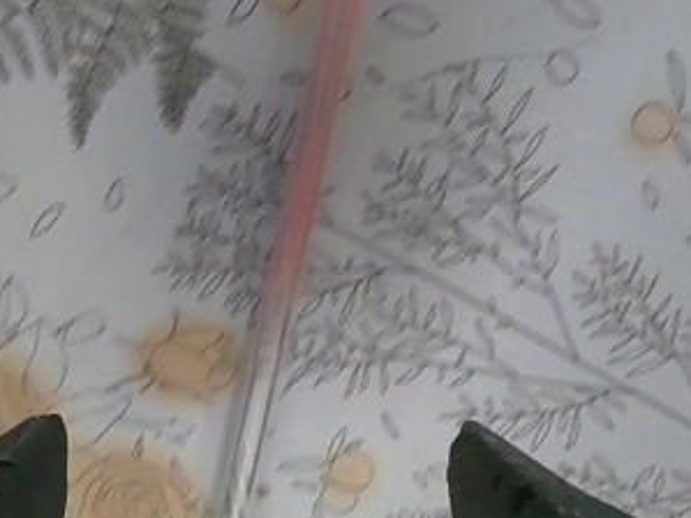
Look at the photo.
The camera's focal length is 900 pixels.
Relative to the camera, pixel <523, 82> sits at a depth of 18 cm.
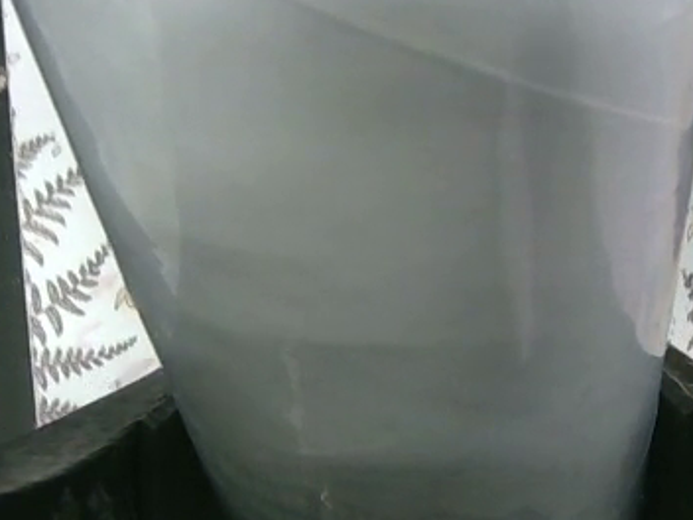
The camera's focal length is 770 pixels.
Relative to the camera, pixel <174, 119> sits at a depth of 6 cm.
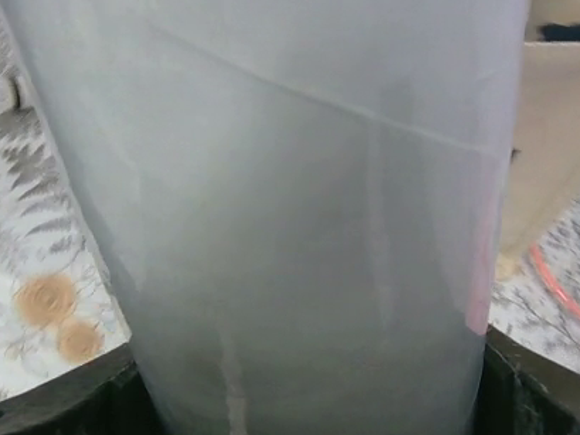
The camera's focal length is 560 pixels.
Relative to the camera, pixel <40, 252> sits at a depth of 42 cm.
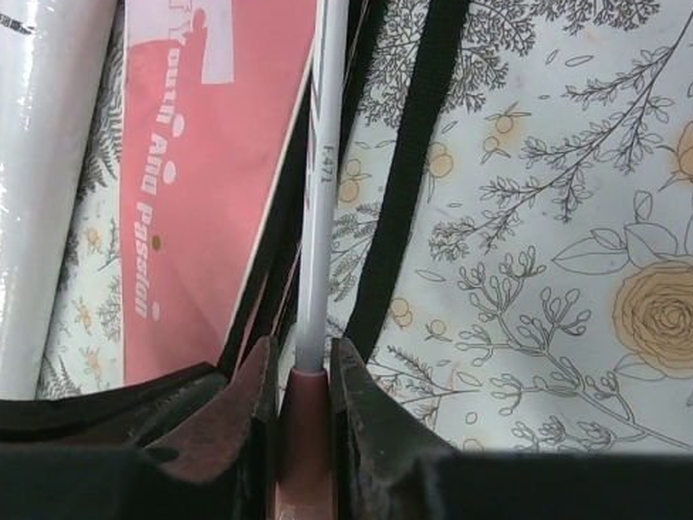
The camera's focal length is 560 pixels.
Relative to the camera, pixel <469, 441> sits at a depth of 24 cm.
